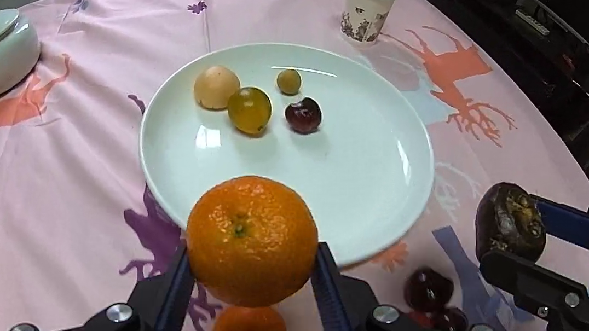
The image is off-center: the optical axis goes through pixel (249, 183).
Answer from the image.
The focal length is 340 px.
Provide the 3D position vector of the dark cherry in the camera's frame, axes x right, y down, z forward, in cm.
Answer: (4.7, -4.3, 29.8)
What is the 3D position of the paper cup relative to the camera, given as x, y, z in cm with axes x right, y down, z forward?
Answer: (14.5, -19.3, 37.0)
